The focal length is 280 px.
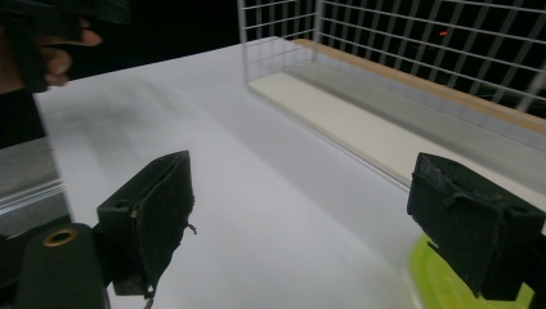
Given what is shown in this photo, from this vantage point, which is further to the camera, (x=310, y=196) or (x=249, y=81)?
(x=249, y=81)

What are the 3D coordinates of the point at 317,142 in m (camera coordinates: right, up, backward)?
(0.056, 0.015, -0.350)

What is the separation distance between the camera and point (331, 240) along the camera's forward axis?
238 millimetres

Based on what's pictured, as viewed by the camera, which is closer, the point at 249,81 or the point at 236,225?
the point at 236,225

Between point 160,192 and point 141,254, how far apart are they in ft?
0.052

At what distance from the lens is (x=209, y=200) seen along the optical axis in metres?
0.273

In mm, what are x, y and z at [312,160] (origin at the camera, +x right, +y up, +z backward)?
(46, -7, -321)

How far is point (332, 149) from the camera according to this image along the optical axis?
338 mm

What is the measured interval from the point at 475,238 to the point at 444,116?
14.10 inches

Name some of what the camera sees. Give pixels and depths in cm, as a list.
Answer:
- white base board [335, 121]: 36.0 cm
- green lid [444, 286]: 20.3 cm

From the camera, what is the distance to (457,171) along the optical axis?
78 mm

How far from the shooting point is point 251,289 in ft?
0.670

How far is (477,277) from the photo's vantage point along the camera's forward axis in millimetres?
66

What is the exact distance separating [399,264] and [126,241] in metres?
0.217

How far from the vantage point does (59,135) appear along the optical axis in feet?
1.173

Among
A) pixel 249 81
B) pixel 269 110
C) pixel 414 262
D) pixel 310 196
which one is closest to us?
pixel 414 262

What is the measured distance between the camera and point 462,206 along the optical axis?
0.231 feet

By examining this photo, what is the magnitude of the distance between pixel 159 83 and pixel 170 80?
2.0 cm
